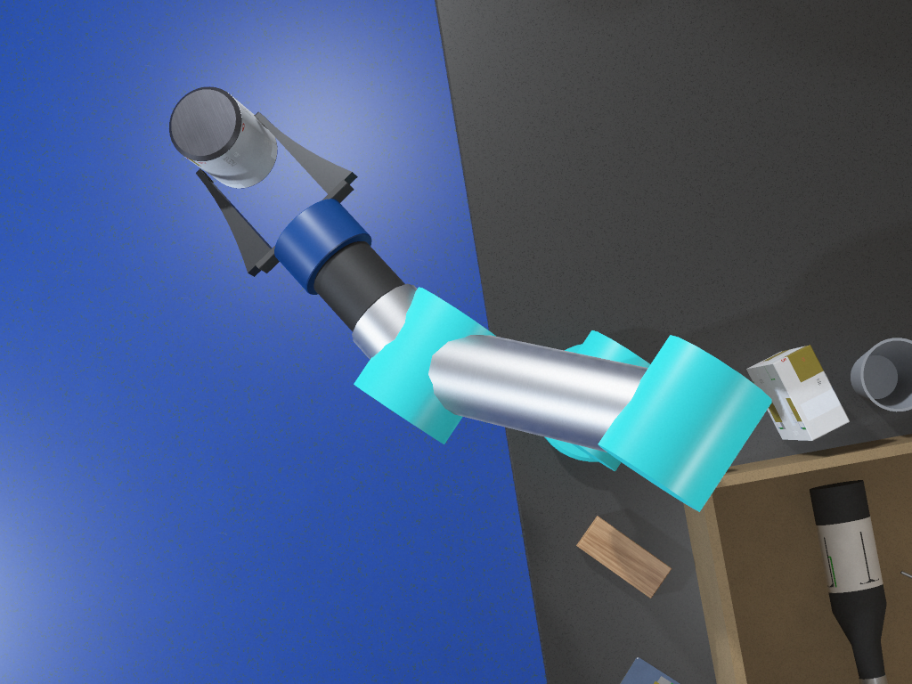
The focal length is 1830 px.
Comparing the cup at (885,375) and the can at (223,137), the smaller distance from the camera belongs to the can.
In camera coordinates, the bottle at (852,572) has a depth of 2.0 m.
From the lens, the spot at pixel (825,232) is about 2.1 m away.
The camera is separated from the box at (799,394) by 1.9 m.
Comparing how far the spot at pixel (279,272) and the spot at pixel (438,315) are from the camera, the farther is the spot at pixel (279,272).
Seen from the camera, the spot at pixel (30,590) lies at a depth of 3.0 m.
